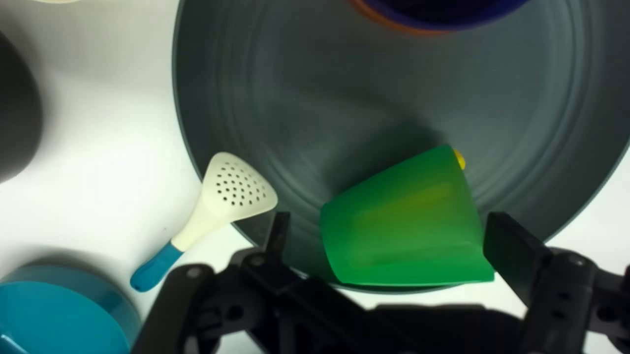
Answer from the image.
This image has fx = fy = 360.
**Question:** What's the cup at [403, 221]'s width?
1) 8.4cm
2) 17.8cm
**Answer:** 1

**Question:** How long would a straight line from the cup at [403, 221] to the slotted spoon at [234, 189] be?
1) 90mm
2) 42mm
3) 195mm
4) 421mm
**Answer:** 1

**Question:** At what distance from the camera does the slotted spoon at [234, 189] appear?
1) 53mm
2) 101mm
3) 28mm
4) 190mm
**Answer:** 4

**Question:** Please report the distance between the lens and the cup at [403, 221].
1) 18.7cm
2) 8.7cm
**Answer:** 1

